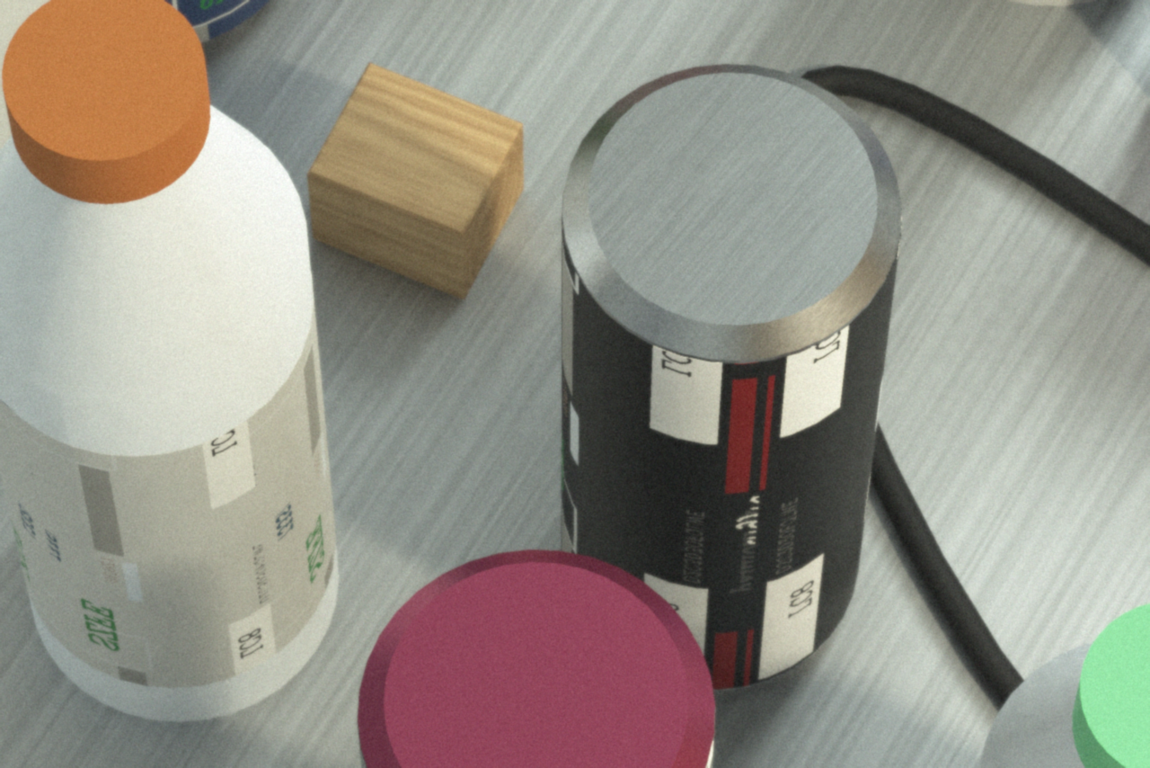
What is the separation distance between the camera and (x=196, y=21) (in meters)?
0.922

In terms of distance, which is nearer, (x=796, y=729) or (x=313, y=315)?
(x=313, y=315)

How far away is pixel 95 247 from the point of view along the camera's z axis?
744mm

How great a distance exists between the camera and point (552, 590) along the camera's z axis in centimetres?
73.7

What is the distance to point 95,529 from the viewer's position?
2.643 ft

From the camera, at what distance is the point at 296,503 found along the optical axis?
82.4 cm

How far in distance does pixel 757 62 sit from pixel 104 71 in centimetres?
23.2

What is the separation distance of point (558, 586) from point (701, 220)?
66 mm

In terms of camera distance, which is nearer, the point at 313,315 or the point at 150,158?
the point at 150,158

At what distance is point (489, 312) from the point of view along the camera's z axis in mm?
910

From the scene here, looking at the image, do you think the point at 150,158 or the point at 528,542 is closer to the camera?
the point at 150,158

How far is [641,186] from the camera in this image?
2.522ft

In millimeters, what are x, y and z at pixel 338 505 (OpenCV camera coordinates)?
(-43, 22, 892)

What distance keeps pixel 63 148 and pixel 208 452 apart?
78 mm

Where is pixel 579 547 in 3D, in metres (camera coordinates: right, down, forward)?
(0.001, 0.028, 0.852)

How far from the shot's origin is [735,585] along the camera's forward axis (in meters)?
0.832

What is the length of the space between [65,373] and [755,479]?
0.376ft
